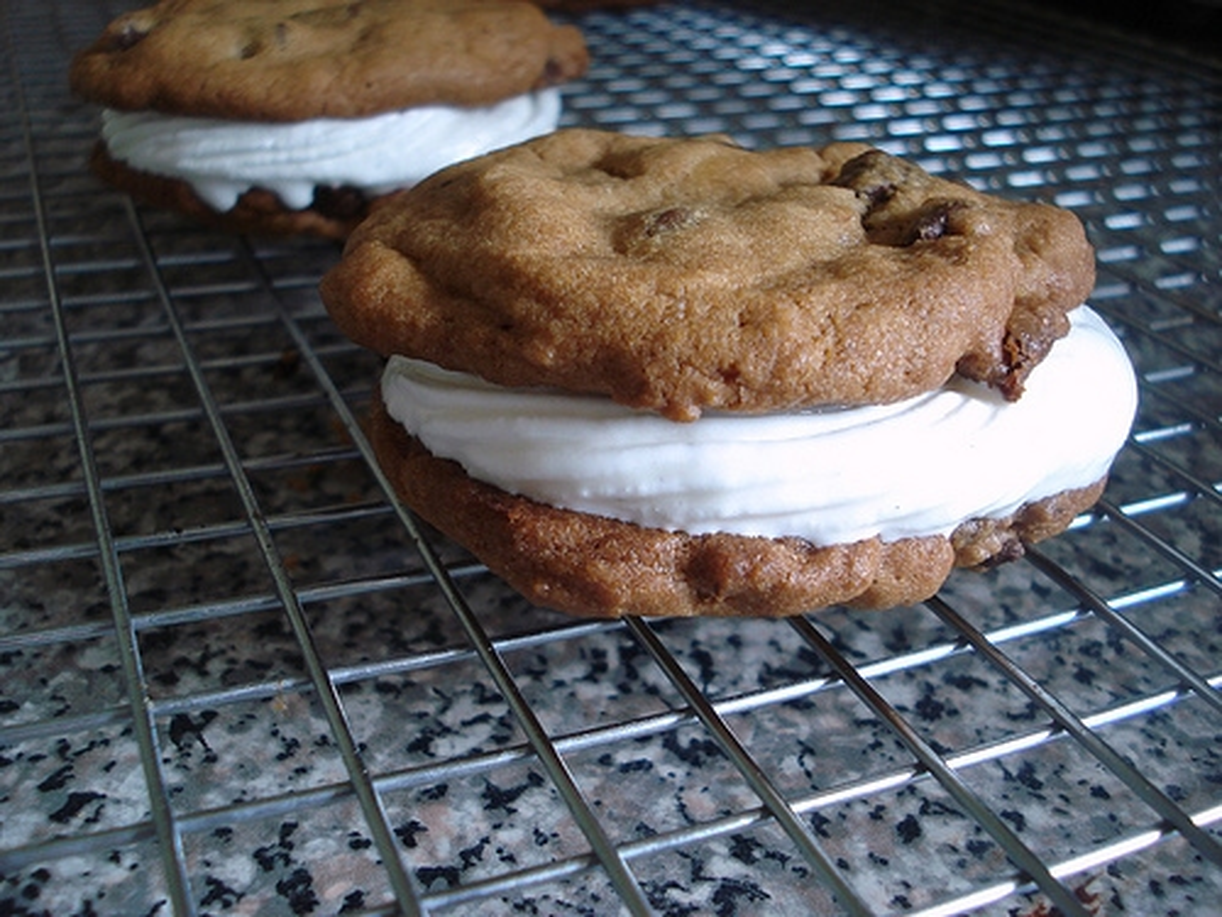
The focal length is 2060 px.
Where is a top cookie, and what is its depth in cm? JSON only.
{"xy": [712, 277], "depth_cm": 19.7}
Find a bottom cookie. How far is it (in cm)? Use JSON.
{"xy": [687, 561], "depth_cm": 20.2}
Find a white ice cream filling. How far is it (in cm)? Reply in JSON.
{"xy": [793, 446], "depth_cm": 20.0}
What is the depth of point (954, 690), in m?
0.215
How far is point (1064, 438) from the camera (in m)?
0.213
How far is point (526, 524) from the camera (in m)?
0.204
